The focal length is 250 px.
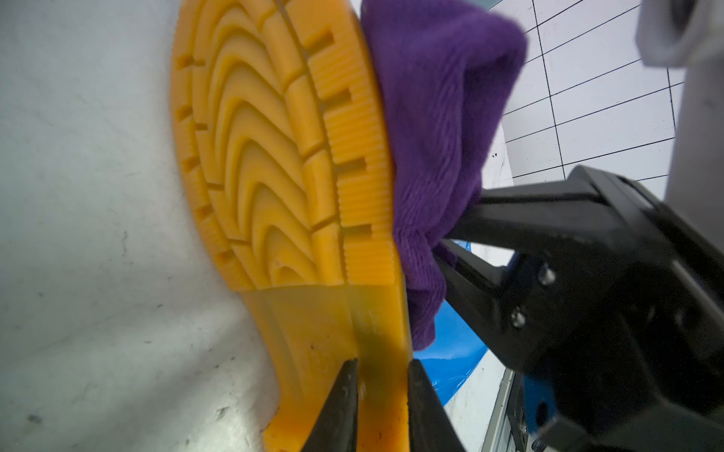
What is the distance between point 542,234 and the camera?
85 millimetres

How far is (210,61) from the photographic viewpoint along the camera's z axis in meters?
0.081

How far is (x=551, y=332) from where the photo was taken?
9.2 cm

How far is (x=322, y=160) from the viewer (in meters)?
0.071

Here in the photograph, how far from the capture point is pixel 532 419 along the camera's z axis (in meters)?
0.094

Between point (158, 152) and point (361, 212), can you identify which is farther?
point (158, 152)

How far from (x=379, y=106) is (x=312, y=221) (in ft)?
0.116

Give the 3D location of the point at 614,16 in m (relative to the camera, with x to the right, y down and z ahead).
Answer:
(0.444, -0.361, 0.462)

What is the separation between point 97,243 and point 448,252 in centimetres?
12.9

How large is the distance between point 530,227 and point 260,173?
92 mm

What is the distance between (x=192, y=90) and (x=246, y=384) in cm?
11.1

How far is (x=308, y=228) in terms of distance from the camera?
7.8cm

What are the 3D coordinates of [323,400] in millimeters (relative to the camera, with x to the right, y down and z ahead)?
(-19, 65, 101)

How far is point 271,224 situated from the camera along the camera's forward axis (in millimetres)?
84

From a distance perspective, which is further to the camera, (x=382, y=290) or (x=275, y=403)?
(x=275, y=403)

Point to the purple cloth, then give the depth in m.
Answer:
(435, 116), 0.061 m

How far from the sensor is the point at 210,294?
10.3 centimetres

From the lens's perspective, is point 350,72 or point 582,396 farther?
point 582,396
